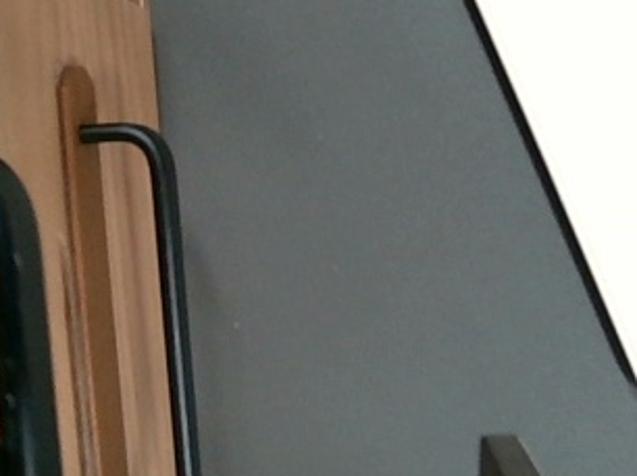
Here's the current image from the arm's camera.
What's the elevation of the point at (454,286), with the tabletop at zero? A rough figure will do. Its height is 0 millimetres.
